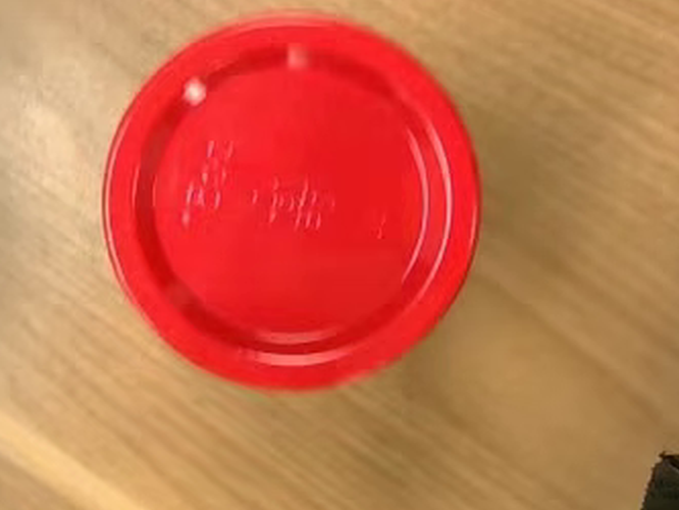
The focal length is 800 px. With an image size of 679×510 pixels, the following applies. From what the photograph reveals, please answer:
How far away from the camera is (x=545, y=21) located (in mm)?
238

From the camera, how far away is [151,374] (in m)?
0.24

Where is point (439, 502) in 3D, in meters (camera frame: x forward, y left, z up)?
(0.249, -0.030, -0.075)

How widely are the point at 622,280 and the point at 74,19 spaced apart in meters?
0.18

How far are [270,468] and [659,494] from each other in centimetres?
16.6

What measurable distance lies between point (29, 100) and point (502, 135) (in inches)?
5.71

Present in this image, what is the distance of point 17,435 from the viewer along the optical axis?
0.803ft

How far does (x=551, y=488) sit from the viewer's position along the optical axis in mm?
249

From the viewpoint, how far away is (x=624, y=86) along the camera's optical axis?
240mm

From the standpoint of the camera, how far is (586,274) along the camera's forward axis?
244 mm

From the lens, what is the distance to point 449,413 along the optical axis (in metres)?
0.25

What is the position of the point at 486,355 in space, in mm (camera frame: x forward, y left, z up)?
(245, -43, -30)

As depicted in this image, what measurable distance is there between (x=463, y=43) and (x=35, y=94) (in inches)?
5.19

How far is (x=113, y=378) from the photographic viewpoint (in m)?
0.24

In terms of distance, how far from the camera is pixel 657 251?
244mm

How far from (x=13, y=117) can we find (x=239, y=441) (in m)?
0.12

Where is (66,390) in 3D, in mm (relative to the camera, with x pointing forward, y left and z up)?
(244, 86, -43)
